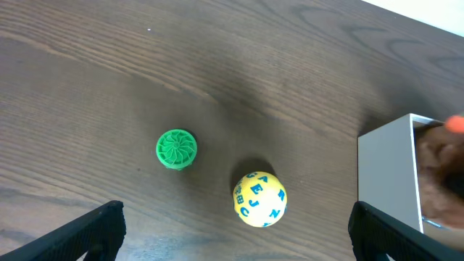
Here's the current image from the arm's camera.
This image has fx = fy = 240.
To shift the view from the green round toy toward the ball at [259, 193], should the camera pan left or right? right
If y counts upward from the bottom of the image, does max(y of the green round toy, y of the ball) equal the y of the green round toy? yes
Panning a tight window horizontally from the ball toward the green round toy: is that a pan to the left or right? left
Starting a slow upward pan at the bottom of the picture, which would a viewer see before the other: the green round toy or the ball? the ball
